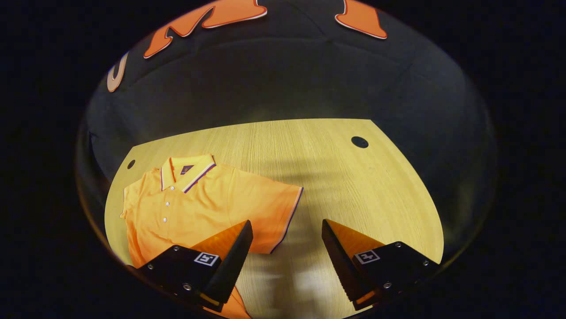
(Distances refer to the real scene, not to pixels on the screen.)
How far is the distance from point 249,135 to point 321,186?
249 millimetres

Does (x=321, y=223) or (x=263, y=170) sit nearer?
(x=321, y=223)

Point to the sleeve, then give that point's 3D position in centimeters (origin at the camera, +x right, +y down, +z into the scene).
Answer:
(274, 212), at (-1.6, 9.4, 22.4)

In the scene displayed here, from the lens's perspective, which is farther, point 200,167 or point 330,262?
point 200,167

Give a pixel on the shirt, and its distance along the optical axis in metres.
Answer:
(199, 204), 0.234 metres

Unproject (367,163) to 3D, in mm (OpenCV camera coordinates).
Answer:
(201, 0, 299)

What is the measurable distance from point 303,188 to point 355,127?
1.008 ft

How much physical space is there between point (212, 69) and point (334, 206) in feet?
1.448

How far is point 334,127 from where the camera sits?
0.403 meters

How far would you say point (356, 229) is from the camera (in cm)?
19.3

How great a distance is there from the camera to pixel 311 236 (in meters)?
0.193

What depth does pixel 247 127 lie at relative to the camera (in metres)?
0.411

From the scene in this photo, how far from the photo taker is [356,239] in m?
0.093

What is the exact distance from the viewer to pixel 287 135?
376 mm

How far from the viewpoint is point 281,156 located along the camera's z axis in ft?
1.047

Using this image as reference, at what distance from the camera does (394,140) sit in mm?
468

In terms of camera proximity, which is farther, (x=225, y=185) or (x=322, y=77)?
(x=322, y=77)

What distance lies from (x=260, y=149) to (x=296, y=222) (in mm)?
210

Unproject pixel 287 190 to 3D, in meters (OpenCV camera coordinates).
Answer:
(0.007, 0.056, 0.255)
